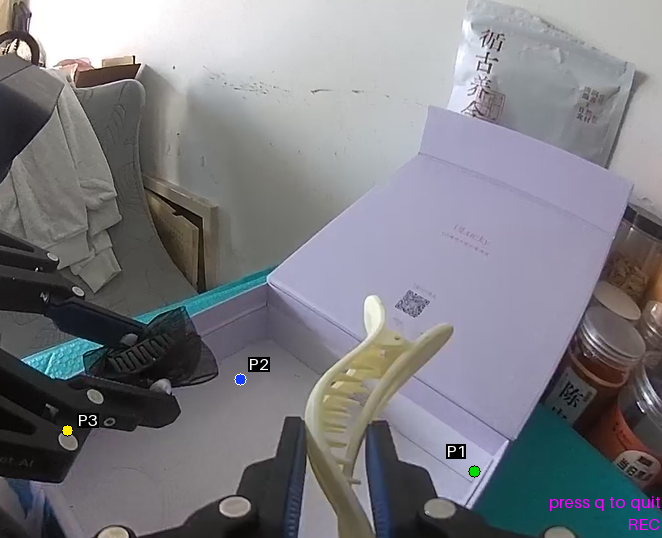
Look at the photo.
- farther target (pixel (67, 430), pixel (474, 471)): Pixel (474, 471).
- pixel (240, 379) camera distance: 30.7 centimetres.
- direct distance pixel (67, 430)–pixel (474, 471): 24.6 centimetres.
